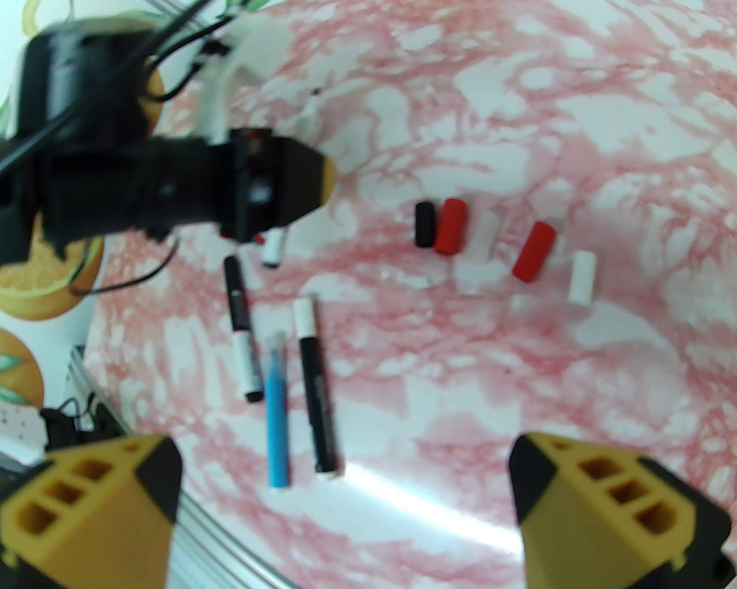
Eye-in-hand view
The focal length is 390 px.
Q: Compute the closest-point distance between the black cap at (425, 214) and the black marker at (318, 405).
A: 9 cm.
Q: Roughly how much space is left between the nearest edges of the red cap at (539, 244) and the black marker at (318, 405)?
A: 15 cm.
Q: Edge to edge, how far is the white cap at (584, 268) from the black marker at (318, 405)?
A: 18 cm.
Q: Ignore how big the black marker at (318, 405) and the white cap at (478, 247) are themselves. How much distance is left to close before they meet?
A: 12 cm.
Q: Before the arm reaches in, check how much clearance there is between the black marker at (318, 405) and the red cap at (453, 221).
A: 10 cm.
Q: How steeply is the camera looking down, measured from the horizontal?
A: 59°.
